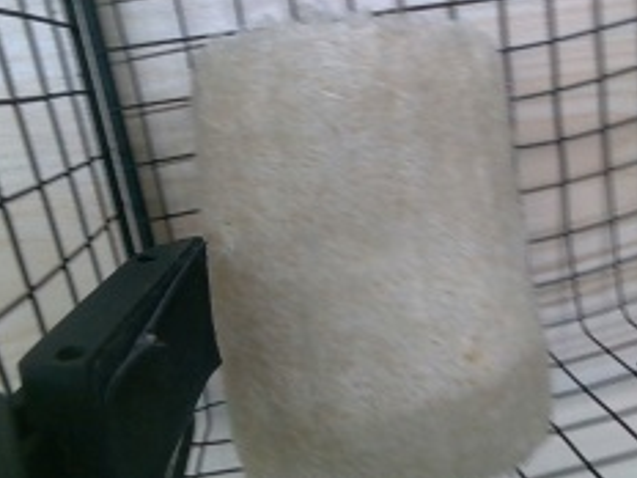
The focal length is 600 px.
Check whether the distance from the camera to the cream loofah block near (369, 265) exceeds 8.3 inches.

No.

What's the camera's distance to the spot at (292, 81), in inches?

Roughly 3.5 inches.

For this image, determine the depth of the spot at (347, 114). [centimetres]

Roughly 8.8 centimetres.

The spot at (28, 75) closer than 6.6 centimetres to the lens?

No.

